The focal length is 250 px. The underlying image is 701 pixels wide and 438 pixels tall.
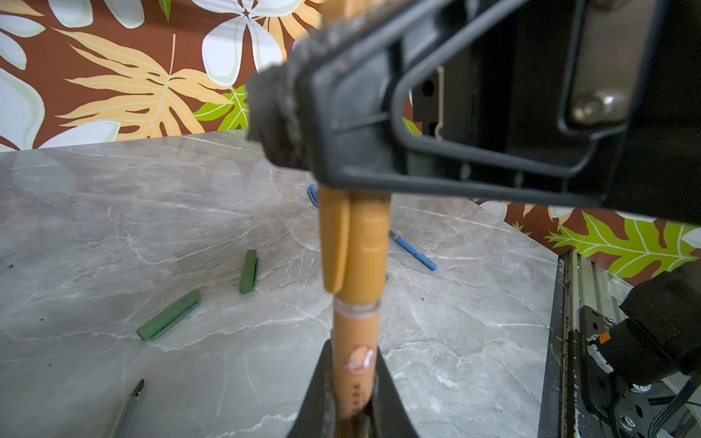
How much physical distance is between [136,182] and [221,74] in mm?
269

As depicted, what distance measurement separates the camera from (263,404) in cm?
21.7

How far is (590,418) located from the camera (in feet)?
0.939

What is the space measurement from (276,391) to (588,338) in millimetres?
451

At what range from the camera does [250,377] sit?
0.229m

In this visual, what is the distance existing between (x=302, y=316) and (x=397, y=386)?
12.3 cm

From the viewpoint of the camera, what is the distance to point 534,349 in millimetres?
343

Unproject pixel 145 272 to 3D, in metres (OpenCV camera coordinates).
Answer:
(-0.228, 0.059, 0.275)

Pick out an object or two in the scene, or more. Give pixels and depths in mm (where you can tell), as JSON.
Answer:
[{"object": "dark green cap", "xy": [169, 315], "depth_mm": 241}, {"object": "orange-brown pen", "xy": [354, 322]}, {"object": "orange-brown cap", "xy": [364, 243]}, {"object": "blue cap", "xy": [312, 193]}, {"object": "counter", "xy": [113, 227], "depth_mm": 306}, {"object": "blue pen", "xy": [413, 250], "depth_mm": 417}]

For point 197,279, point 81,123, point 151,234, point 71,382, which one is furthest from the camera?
point 81,123

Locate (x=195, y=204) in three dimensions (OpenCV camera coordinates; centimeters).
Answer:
(-23.2, -1.7, 37.1)

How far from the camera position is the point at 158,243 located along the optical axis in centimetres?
30.6

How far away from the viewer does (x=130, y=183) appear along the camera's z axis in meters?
0.367

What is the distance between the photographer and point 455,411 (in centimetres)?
25.5

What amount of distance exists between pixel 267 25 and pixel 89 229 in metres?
0.475

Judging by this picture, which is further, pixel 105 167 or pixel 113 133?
pixel 113 133

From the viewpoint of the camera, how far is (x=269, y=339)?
10.19 inches

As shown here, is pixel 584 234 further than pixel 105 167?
Yes
